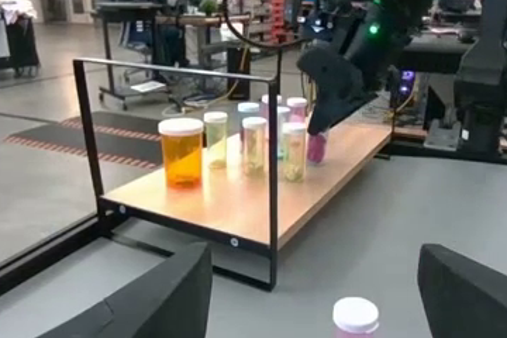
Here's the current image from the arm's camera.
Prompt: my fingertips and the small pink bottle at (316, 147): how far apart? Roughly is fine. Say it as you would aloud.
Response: forty-five centimetres

